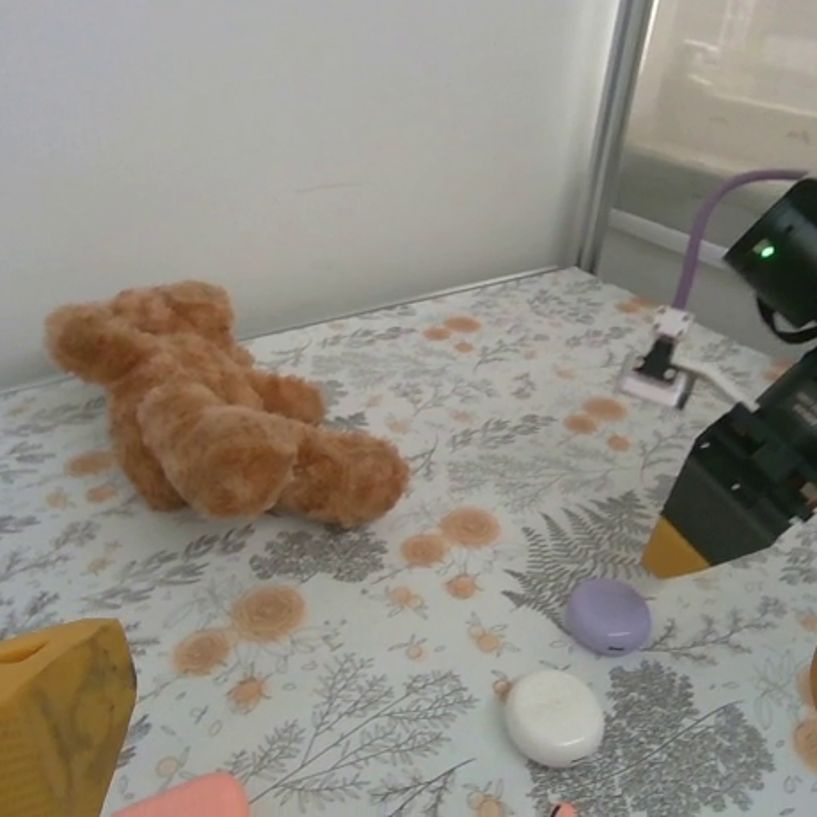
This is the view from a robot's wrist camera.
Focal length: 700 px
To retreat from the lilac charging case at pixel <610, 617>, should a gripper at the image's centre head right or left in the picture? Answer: Left.
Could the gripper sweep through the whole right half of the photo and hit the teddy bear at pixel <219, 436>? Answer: No.
